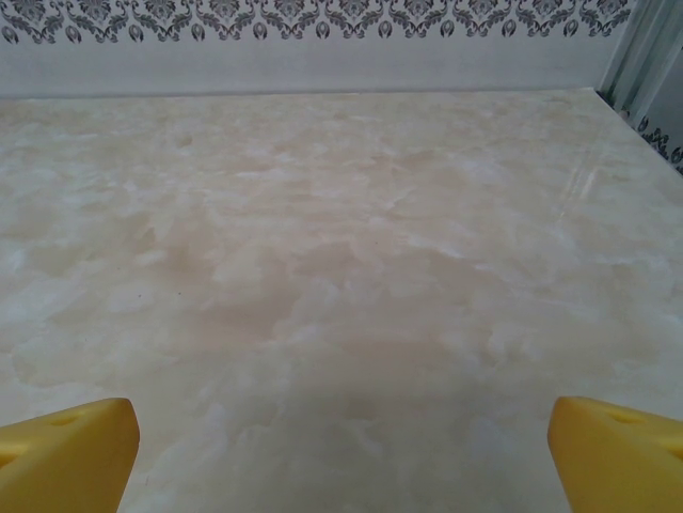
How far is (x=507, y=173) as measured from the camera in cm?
30.5

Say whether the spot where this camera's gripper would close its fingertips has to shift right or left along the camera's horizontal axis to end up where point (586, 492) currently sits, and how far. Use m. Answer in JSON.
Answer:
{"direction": "right", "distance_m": 0.048}

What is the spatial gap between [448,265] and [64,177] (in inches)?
10.98

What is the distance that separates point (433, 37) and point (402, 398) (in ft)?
1.180

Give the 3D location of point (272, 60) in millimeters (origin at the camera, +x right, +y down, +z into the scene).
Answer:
(-69, -199, 416)

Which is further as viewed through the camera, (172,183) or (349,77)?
(349,77)

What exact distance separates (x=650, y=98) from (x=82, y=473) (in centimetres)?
50.9

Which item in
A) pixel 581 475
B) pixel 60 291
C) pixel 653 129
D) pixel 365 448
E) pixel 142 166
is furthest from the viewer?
pixel 653 129

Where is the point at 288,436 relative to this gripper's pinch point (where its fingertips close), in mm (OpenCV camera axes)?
(-23, 37, 80)

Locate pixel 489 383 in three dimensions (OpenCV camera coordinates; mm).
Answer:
(67, 55, 189)

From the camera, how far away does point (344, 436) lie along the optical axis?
17.3cm

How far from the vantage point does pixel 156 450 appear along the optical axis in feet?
0.556

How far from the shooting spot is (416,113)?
1.207 ft

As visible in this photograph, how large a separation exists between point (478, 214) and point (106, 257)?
231mm

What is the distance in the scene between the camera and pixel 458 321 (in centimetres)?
21.3

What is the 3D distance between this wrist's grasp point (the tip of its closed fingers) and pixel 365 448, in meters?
0.087

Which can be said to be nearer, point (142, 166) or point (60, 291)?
point (60, 291)

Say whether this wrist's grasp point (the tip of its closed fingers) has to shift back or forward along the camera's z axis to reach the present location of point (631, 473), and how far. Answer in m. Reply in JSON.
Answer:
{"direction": "back", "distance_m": 0.023}

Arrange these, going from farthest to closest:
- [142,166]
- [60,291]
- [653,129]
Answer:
[653,129] > [142,166] > [60,291]

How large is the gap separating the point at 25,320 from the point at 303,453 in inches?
6.41

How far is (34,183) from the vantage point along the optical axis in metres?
0.299

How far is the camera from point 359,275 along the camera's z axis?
0.773 ft

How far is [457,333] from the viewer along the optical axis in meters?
0.208

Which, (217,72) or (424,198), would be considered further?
(217,72)

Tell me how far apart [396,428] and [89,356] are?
5.84 inches

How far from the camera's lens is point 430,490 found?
158 millimetres

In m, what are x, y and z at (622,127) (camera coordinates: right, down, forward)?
(0.238, -0.113, 0.352)
